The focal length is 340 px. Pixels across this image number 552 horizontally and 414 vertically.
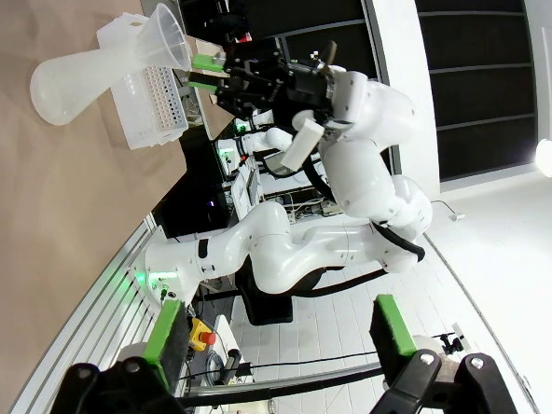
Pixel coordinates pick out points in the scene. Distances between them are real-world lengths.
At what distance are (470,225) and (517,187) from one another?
1282mm

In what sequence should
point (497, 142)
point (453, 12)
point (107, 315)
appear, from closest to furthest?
1. point (107, 315)
2. point (453, 12)
3. point (497, 142)

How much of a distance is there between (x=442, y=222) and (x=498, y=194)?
3.569 ft

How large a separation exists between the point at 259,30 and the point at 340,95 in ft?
14.700

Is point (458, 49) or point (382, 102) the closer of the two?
point (382, 102)

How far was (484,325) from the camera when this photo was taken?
2.325 meters

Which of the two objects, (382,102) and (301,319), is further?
(301,319)

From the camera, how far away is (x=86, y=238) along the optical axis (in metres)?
0.454

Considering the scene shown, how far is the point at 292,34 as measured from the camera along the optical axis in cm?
421.8

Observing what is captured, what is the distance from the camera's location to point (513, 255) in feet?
9.542

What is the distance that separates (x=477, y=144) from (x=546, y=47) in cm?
203.3

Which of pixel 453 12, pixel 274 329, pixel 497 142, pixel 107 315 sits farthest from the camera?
pixel 497 142

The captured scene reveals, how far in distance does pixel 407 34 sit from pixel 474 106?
56.97 inches

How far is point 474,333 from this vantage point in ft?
7.582

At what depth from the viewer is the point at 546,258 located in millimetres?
2657

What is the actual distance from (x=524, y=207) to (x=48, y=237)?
4720 mm

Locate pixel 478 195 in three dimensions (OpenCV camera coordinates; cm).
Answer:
(283.3, -17.2, 413.5)

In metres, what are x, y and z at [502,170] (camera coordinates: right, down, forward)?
(3.547, -0.593, 4.458)

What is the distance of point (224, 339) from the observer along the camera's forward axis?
114.4 centimetres

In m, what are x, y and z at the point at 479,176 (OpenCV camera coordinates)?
(3.058, -0.466, 4.427)

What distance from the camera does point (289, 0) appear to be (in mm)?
4049

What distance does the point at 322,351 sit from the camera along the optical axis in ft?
8.779

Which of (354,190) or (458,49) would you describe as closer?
(354,190)
